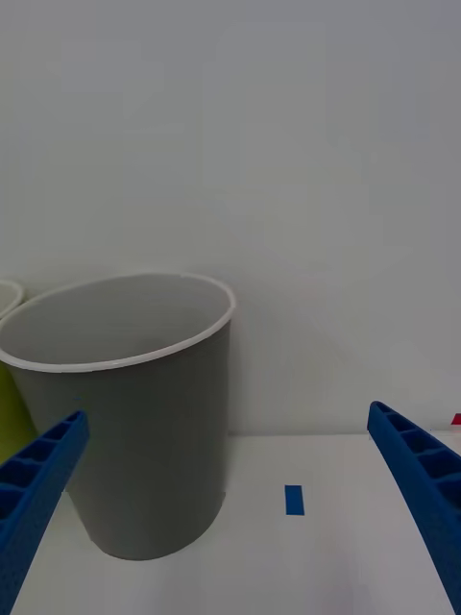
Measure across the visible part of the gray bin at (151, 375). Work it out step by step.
True span ~ 27.9 cm
Opposite edges: (117, 278), (117, 555)
Apparent span = 555 - 278 = 277 px
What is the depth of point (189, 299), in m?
0.415
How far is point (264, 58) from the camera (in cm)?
33.8
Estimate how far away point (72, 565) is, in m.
0.354
